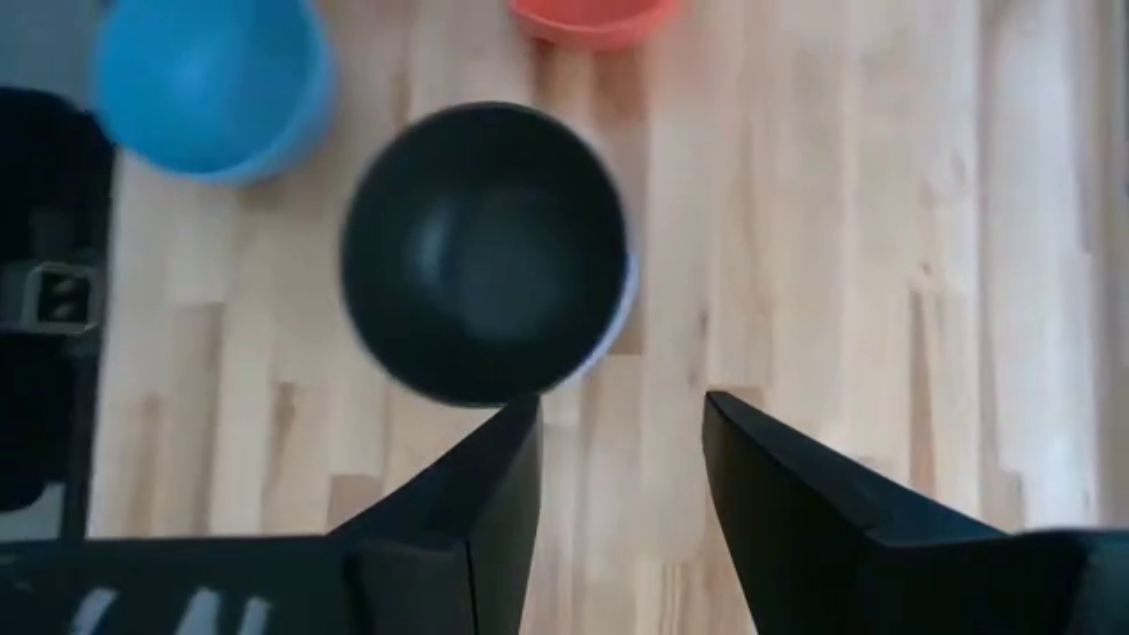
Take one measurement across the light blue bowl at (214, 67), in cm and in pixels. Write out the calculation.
True span ≈ 15.1 cm
Edge pixels: (96, 91), (334, 91)
Span in pixels = 334 - 96 = 238 px
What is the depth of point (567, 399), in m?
0.40
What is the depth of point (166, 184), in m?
0.43
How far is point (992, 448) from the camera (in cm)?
37.9
